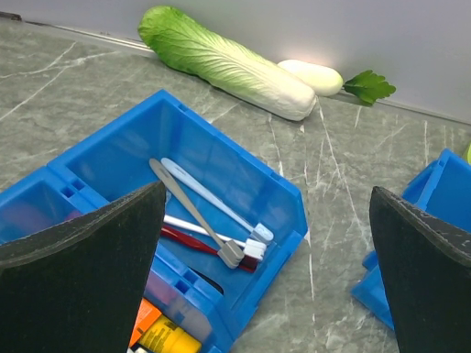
Prompt: Sideways distance, fingertips to the slim pale grey toothbrush at x=193, y=209 in cm?
Response: The left-right offset of the slim pale grey toothbrush at x=193, y=209 with respect to the end effector is 10.7 centimetres to the left.

Prompt: Sideways distance, fingertips to the red-handled toothbrush at x=195, y=240 in cm?
Response: The left-right offset of the red-handled toothbrush at x=195, y=240 with respect to the end effector is 9.9 centimetres to the left.

Prompt: Sideways distance, fingertips to the long green-and-white cabbage at x=223, y=66 in cm?
Response: The left-right offset of the long green-and-white cabbage at x=223, y=66 with respect to the end effector is 9.0 centimetres to the left.

Prompt: Sideways distance, fingertips to the small blue plastic bin at x=108, y=149 in cm?
Response: The left-right offset of the small blue plastic bin at x=108, y=149 with respect to the end effector is 18.2 centimetres to the left.

Prompt: Sideways distance, fingertips to the pale blue toothbrush at x=214, y=197 in cm?
Response: The left-right offset of the pale blue toothbrush at x=214, y=197 with respect to the end effector is 8.6 centimetres to the left.

Prompt: Sideways distance, fingertips to the orange tube at x=169, y=341 in cm?
Response: The left-right offset of the orange tube at x=169, y=341 with respect to the end effector is 10.3 centimetres to the left.

